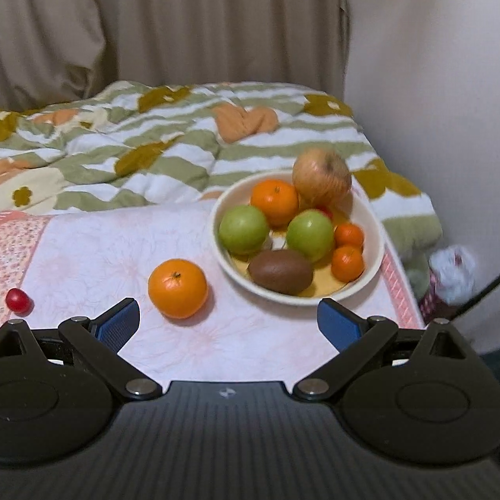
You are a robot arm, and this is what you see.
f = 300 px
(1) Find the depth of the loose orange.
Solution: The camera's distance to the loose orange comes out to 261 mm.
